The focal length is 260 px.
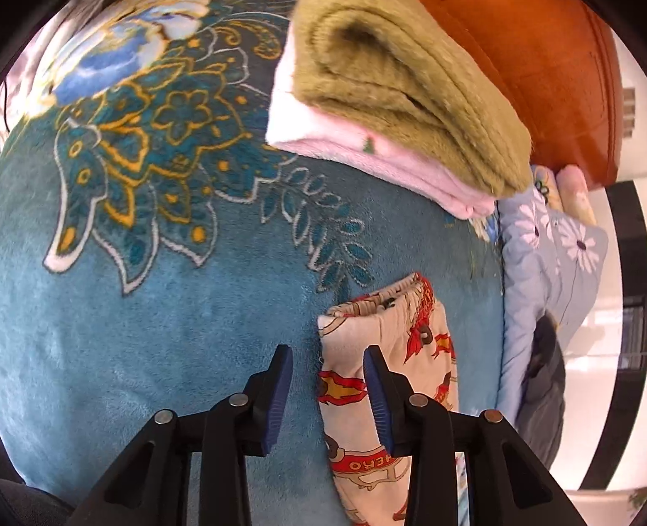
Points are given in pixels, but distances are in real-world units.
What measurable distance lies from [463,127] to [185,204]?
0.529 feet

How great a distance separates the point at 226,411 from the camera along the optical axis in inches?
2.54

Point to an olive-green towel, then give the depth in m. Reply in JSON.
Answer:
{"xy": [412, 87], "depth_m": 0.100}

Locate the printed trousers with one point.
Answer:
(388, 366)

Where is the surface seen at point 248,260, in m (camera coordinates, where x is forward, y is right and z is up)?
(0.132, -0.040, 0.002)

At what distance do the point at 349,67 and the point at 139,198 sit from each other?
11.3 cm

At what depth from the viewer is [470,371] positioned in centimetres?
28.4

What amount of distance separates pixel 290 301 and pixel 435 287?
164 millimetres

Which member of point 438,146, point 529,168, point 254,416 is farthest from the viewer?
point 529,168

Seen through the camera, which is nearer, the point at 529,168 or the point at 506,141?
the point at 506,141

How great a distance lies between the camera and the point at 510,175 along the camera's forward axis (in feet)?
0.546

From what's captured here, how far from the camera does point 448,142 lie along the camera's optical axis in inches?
5.90

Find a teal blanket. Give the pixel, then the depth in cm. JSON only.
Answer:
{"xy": [155, 324], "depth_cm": 9.9}

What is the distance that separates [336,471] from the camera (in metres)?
0.134

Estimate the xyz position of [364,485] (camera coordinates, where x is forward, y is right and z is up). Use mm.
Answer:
(130, 30, -158)

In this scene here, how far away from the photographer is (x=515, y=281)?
36.8 cm

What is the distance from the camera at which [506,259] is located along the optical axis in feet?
1.291

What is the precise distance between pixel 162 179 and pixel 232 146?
0.150 ft

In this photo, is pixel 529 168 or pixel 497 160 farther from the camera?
pixel 529 168

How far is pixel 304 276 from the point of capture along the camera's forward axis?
15.1 cm
